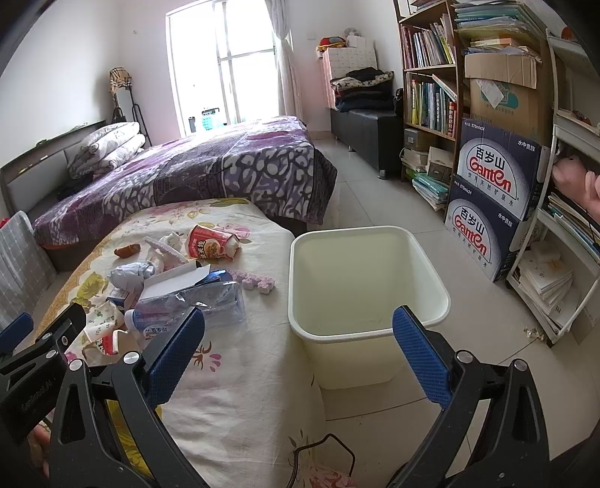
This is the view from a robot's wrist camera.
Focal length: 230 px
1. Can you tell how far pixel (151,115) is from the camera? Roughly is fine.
Around 81 in.
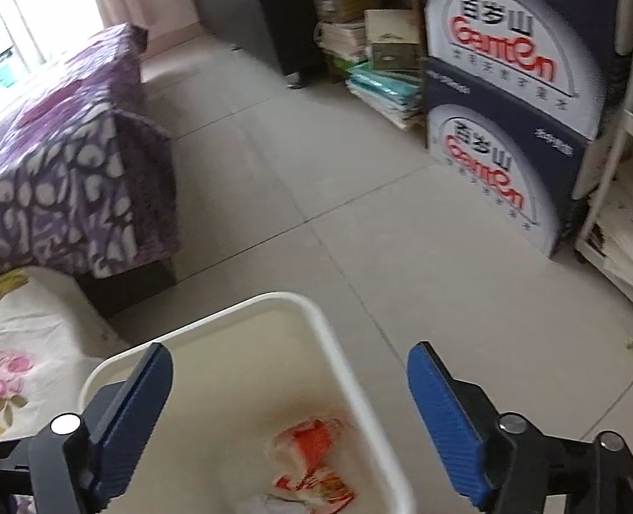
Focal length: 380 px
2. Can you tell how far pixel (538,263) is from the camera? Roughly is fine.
Around 22 in.
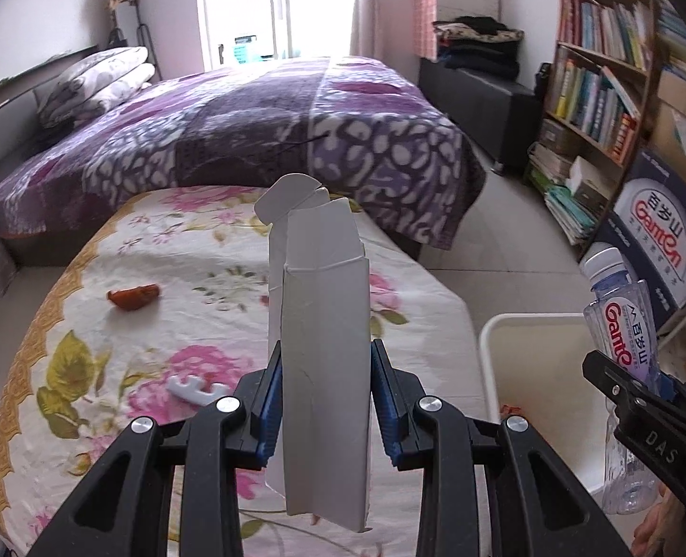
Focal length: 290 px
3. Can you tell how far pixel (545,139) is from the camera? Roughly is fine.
Around 33 in.
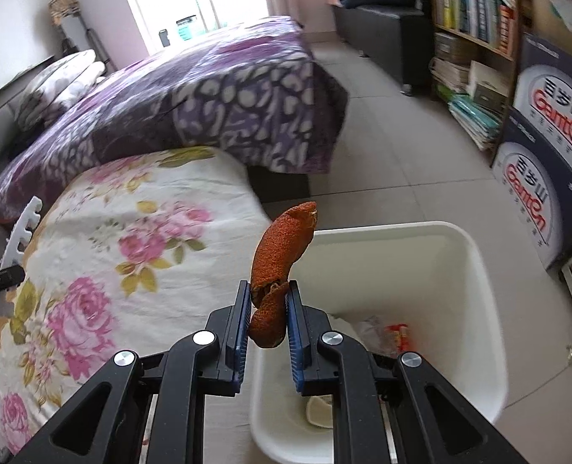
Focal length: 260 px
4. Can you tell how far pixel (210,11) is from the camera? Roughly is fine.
Around 65 in.
